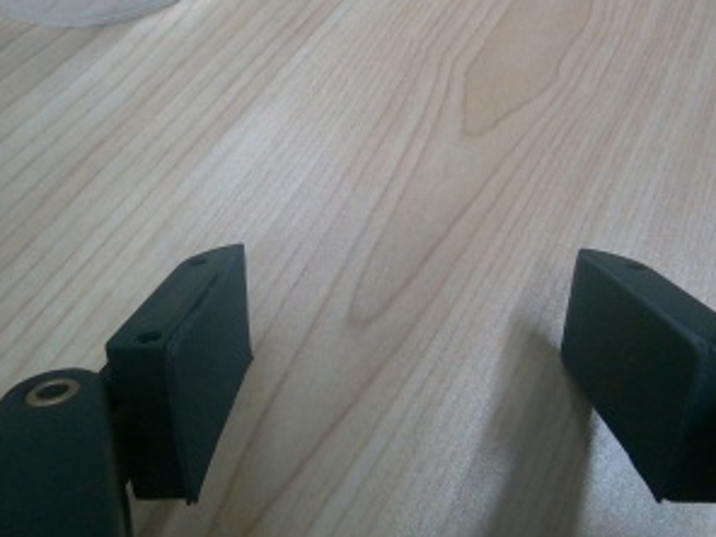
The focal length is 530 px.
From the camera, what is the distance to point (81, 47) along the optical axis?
5.94 inches

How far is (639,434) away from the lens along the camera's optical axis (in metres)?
0.07

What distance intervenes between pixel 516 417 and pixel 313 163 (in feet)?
0.25

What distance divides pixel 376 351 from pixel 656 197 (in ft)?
0.26

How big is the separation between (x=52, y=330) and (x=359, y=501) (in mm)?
73

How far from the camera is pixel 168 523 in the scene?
0.305 feet

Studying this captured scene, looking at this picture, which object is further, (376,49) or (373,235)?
(376,49)

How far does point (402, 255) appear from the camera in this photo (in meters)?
0.12

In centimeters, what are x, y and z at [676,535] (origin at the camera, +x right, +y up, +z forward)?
(5.6, -4.7, 9.1)

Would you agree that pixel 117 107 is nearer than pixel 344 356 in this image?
No

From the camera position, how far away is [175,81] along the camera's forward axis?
0.475 feet

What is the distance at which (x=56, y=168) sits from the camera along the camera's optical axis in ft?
0.43

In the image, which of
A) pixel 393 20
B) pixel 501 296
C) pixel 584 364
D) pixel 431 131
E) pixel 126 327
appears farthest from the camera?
pixel 393 20

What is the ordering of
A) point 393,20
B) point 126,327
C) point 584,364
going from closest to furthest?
point 126,327
point 584,364
point 393,20

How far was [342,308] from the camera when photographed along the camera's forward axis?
113 mm

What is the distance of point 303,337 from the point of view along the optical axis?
11.0cm

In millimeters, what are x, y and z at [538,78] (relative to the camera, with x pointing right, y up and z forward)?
(51, 53, 147)

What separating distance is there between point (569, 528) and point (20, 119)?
6.29 inches

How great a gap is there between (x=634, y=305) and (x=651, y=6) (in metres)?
0.13

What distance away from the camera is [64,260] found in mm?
118

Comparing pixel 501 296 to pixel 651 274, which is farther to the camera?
pixel 501 296

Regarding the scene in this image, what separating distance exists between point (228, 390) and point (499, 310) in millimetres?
60

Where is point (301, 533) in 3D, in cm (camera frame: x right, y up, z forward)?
(-1.0, -4.7, 9.3)
